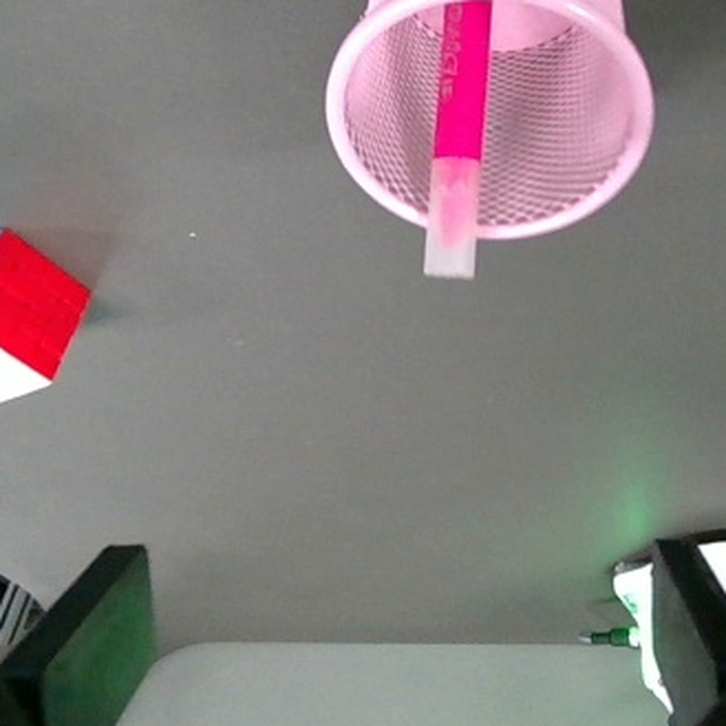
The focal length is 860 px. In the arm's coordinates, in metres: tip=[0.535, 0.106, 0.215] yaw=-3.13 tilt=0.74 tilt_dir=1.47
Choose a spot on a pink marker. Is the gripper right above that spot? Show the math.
Pink marker: pixel (457, 111)
Where the gripper would land: (461, 165)
Offset right in the image ≈ -0.002 m
Offset up in the image ≈ 0.010 m
Image right, in the arm's axes = (cos(yaw), sin(yaw)) = (cos(-3.13), sin(-3.13)) = (-1.000, -0.012)
Image up, in the arm's axes = (-sin(yaw), cos(yaw)) = (0.012, -1.000)
Move = offset right · image right + offset up · image up = -0.002 · (-1.000, -0.012) + 0.010 · (0.012, -1.000) = (0.002, -0.010) m
New position = tip + move = (0.535, 0.106) + (0.002, -0.010) = (0.537, 0.096) m
Length of the move = √(0.002² + (-0.010)²) = 0.010 m
Lined up (within 0.02 m)? 0.010 < 0.02, so yes
